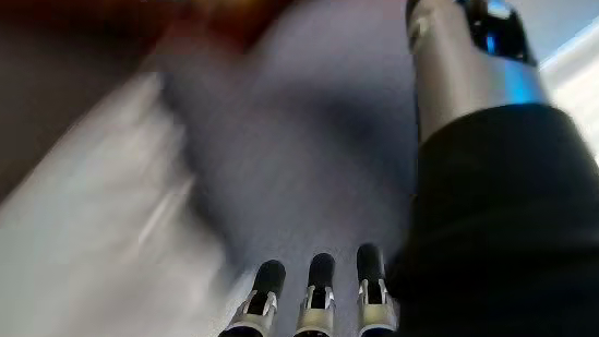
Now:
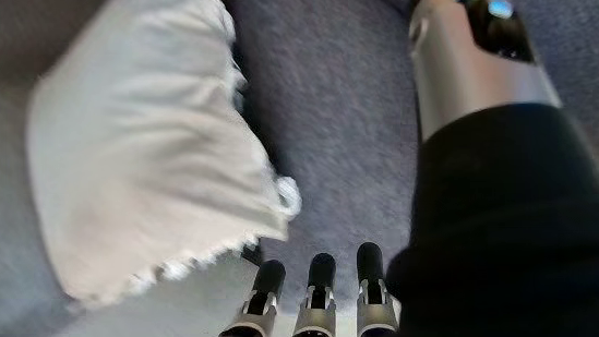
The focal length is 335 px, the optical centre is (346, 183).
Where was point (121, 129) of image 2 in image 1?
[91, 253]
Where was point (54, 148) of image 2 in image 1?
[15, 284]
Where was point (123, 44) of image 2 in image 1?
[86, 175]
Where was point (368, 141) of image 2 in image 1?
[319, 218]
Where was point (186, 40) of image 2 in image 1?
[146, 163]
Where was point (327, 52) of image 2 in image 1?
[271, 150]
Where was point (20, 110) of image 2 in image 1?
out of view
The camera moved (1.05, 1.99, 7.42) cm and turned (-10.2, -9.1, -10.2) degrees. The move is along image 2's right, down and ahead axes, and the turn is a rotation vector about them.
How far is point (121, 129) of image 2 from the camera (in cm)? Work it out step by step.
Match in image 1: (91, 253)
Lens distortion: small
With the camera's turn undone = (91, 253) rotated by (10.2, 9.1, 10.2) degrees = (166, 152)
Parallax in x = 166 - 121 = 45 px
Pixels from centre = 166 - 346 = -180 px
Depth = (focal length * move right - pixels from centre * move ahead) / parallax = (335 * 1.05 - (-180) * 7.42) / 45 = (351.75 - (-1335.6)) / 45 = 1687.35 / 45 = 37.5 cm
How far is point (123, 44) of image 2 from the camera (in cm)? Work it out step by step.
Match in image 1: (86, 175)
Lens distortion: small
With the camera's turn undone = (86, 175) rotated by (10.2, 9.1, 10.2) degrees = (166, 80)
Parallax in x = 166 - 123 = 43 px
Pixels from centre = 166 - 346 = -180 px
Depth = (focal length * move right - pixels from centre * move ahead) / parallax = (335 * 1.05 - (-180) * 7.42) / 43 = (351.75 - (-1335.6)) / 43 = 1687.35 / 43 = 39.2 cm
